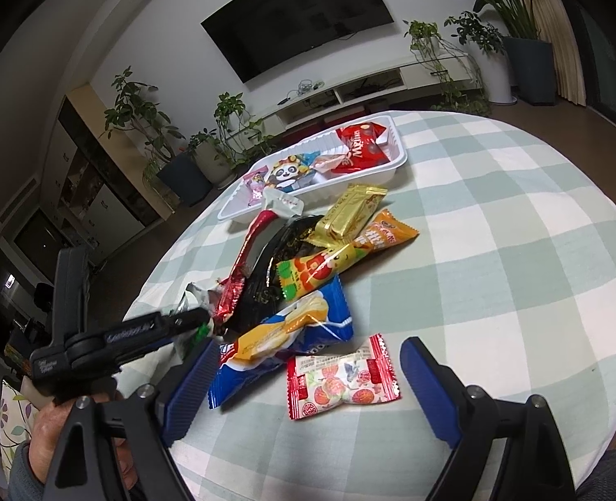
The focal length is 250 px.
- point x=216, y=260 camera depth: 34cm
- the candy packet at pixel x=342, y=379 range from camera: 13cm
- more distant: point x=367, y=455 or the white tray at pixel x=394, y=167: the white tray at pixel x=394, y=167
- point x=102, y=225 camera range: 288cm
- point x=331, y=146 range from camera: 45cm
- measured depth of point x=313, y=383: 14cm
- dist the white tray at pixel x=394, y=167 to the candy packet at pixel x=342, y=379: 21cm
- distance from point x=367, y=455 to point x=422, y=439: 3cm
